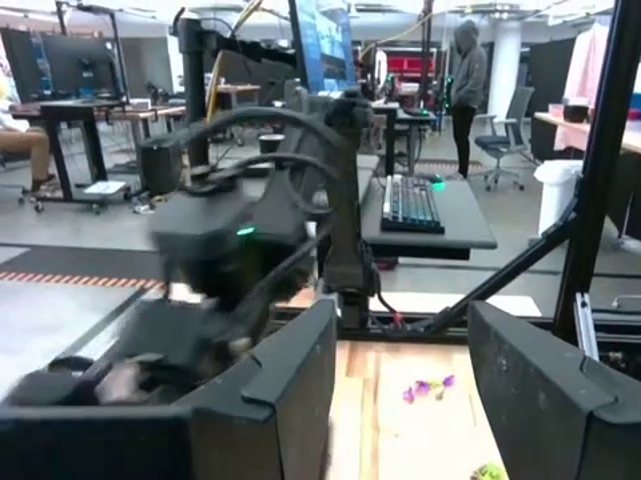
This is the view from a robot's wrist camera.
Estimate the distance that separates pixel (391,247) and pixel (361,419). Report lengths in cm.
50.4cm.

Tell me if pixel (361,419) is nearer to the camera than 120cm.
Yes.

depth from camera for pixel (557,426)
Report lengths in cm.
6.2cm.

